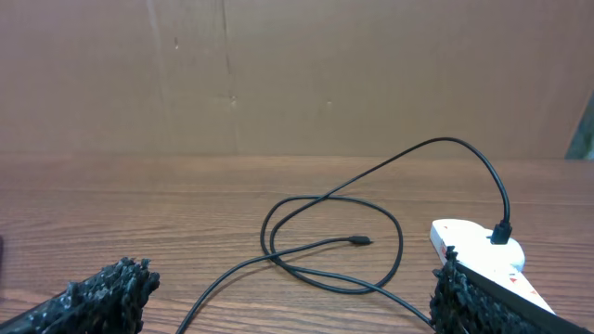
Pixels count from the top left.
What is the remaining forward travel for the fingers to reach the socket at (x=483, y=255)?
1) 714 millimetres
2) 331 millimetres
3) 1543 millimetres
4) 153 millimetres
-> 4
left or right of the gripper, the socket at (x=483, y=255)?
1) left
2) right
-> 2
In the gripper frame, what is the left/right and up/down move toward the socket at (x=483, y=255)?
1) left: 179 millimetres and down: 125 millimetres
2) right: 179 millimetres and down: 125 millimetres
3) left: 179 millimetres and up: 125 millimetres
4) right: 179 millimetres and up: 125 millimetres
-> 2
